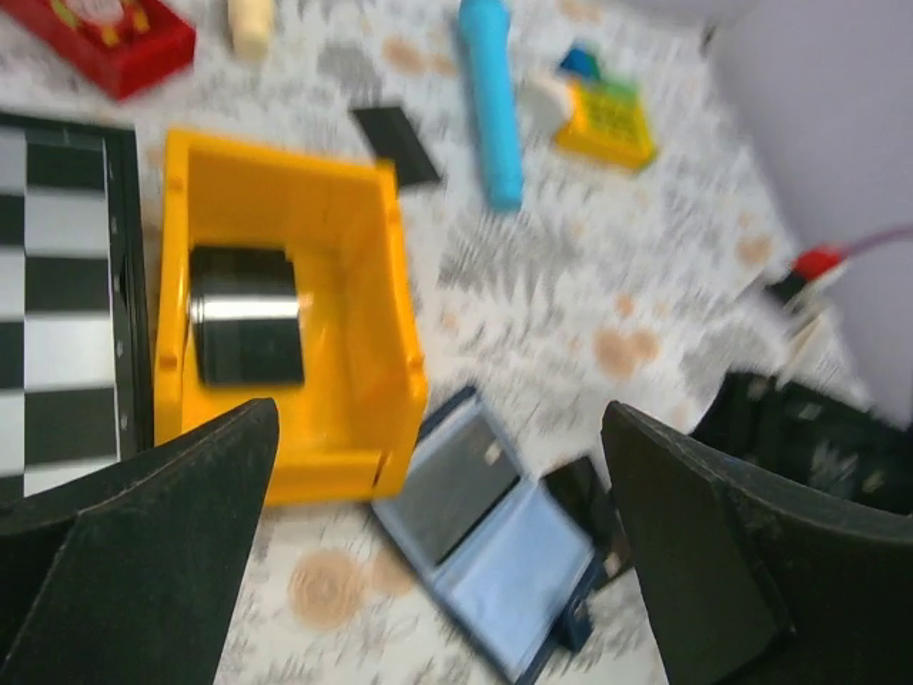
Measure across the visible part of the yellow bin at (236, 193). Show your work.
Actual size ≈ 18.1 cm
Opposite edges: (283, 503), (302, 154)
Apparent size = √((302 - 283)² + (503 - 154)²) = 350 px
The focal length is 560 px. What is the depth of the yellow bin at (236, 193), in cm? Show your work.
Distance from the camera = focal length · actual size / apparent size = 560 · 18.1 / 350 = 29.0 cm
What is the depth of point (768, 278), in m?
0.314
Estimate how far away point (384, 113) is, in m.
0.449
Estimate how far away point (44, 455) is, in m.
0.244
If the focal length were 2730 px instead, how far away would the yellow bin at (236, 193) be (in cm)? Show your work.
Distance from the camera = focal length · actual size / apparent size = 2730 · 18.1 / 350 = 141.2 cm
